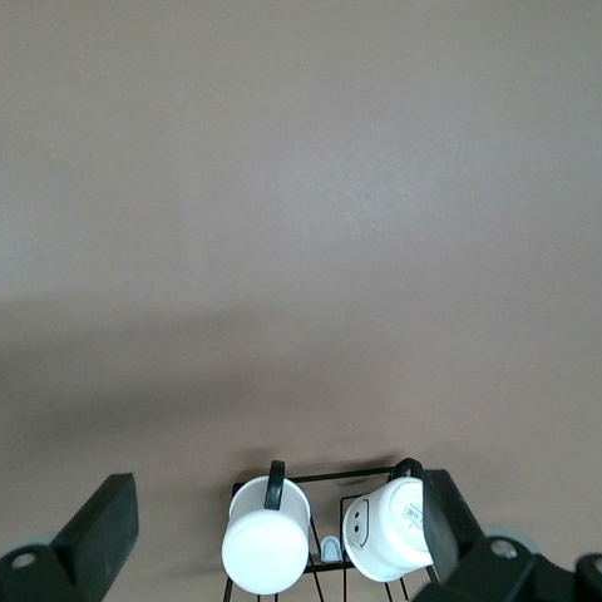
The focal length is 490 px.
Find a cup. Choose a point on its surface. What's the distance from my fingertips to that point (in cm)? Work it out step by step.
Where the fingertips would meet: pixel (280, 479), depth ≈ 16.4 cm
Cup: pixel (266, 548), depth ≈ 48.0 cm
Ahead = object depth - fingertip depth = 48.0 - 16.4 = 31.6 cm
Right of the fingertips ≈ -3.5 cm
Down from the fingertips ≈ 18.5 cm
Total distance = sqrt(ahead^2 + right^2 + down^2) = sqrt(31.6^2 + (-3.5)^2 + 18.5^2) = 36.8 cm
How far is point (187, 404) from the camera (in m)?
0.613
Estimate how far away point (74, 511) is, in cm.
62.4
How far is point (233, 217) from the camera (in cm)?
58.4
